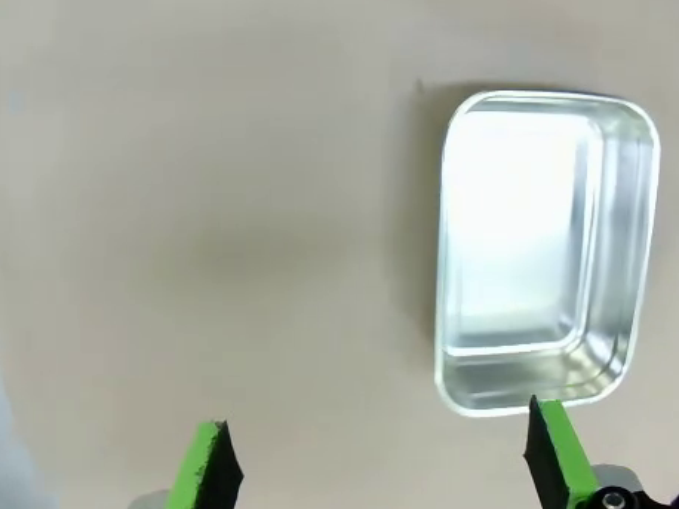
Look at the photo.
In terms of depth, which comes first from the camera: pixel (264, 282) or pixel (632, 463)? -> Pixel (264, 282) is closest.
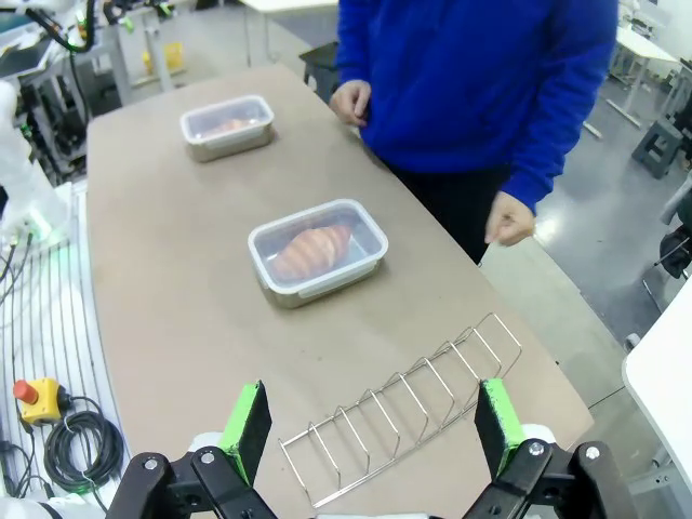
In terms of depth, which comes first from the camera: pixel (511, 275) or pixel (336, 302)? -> Pixel (336, 302) is closest.
